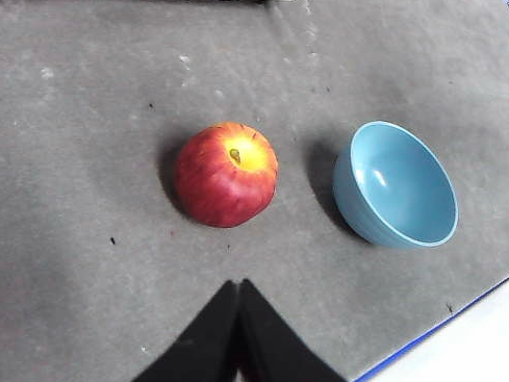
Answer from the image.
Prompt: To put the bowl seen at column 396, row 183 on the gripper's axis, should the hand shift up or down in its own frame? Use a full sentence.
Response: In the gripper frame, the vertical direction toward the bowl seen at column 396, row 183 is down.

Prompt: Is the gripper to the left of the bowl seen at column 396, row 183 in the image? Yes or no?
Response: yes

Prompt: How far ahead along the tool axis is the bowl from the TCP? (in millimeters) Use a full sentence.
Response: The approach-axis offset between the TCP and the bowl is 336 mm.

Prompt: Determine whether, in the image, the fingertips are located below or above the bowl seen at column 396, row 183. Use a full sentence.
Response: The fingertips appear below the bowl seen at column 396, row 183 in the image.

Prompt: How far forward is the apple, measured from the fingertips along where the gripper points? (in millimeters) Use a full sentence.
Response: Looking down the gripper's axis, the fingertips are behind the apple by 192 mm.

